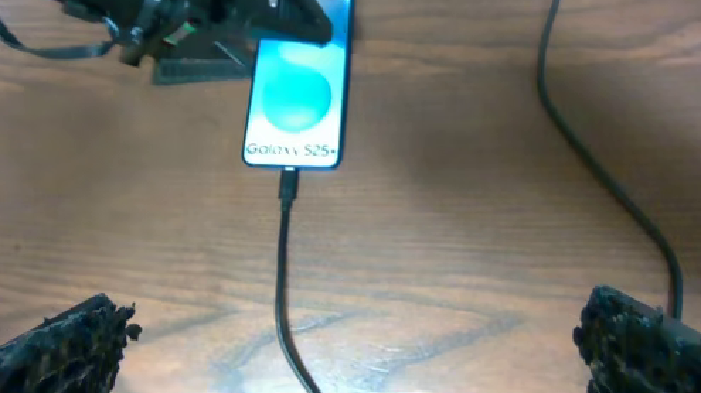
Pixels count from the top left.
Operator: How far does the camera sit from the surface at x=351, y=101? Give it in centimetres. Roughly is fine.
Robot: 35 centimetres.
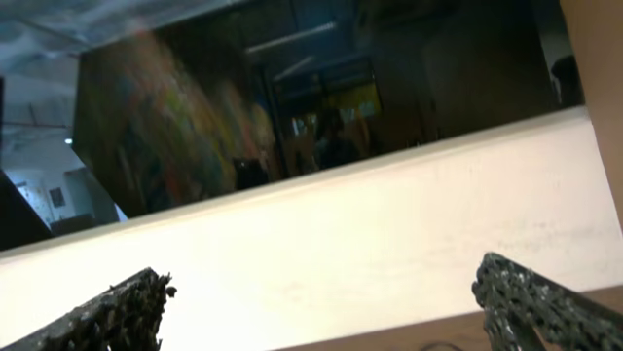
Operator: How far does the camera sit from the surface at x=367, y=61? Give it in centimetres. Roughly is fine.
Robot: 74 centimetres.
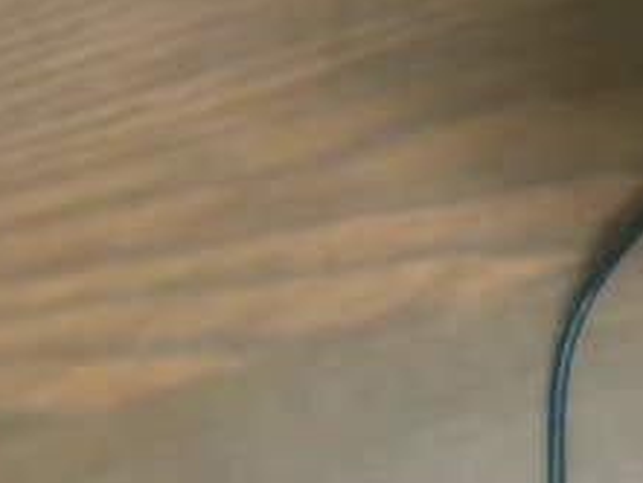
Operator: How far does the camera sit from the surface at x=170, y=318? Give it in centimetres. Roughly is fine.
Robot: 30 centimetres.
